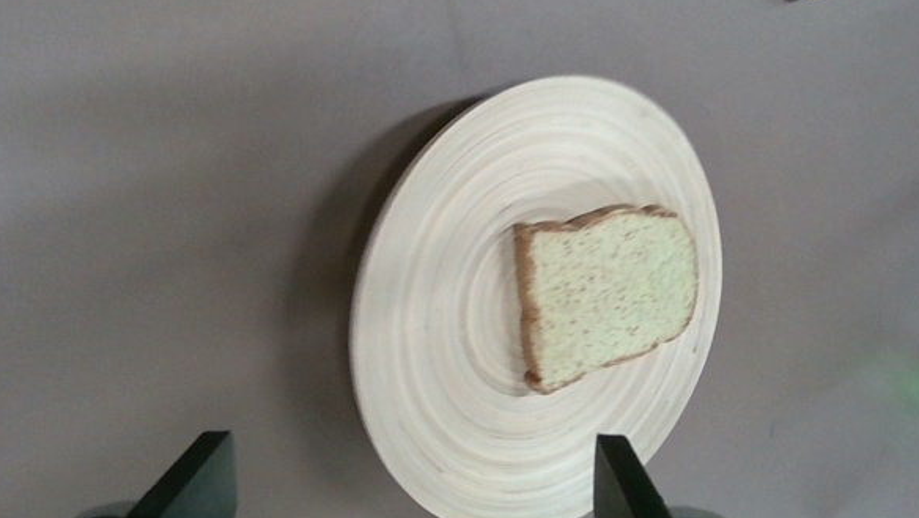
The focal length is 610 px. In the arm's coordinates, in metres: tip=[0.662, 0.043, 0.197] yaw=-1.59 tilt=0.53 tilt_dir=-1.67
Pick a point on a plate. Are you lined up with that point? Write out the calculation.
Plate: pixel (449, 326)
Going straight down, the gripper lands at: (251, 316)
Error right in the image ≈ 0.115 m
Error up in the image ≈ -0.020 m
Image right, in the arm's axes = (cos(yaw), sin(yaw)) = (cos(-1.59), sin(-1.59)) = (-0.019, -1.000)
Image up, in the arm's axes = (-sin(yaw), cos(yaw)) = (1.000, -0.019)
Move = error right · image right + error up · image up = 0.115 · (-0.019, -1.000) + (-0.020) · (1.000, -0.019) = (-0.022, -0.115) m
New position = tip + move = (0.662, 0.043) + (-0.022, -0.115) = (0.640, -0.072) m
Distance to move = √((-0.022)² + (-0.115)²) = 0.117 m
Lined up (within 0.02 m)? 0.117 ≥ 0.02, so no
